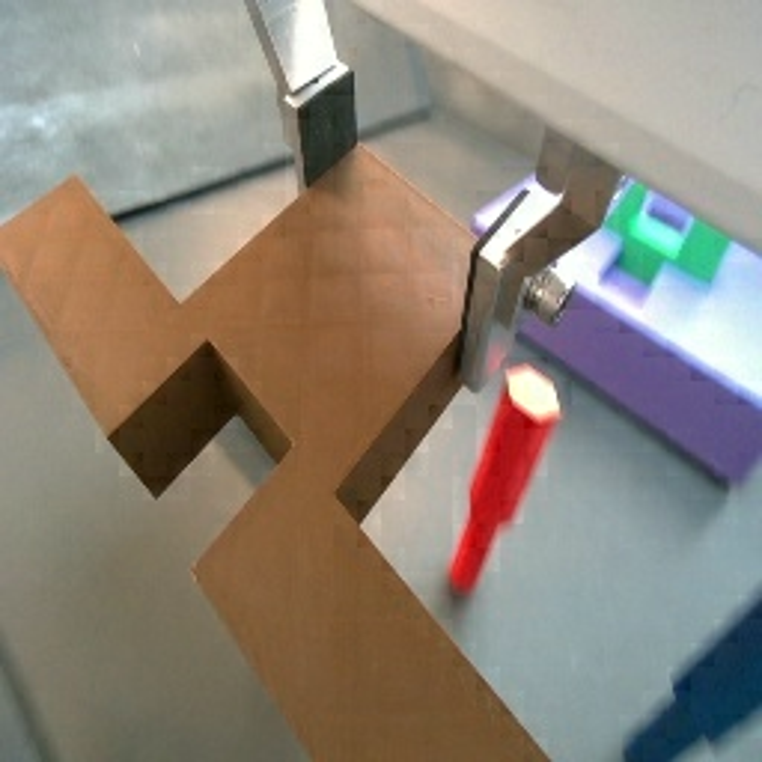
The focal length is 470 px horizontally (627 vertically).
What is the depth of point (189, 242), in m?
0.39
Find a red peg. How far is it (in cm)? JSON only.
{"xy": [501, 477], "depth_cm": 19.5}
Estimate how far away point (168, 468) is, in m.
0.14
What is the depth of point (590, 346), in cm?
34.7
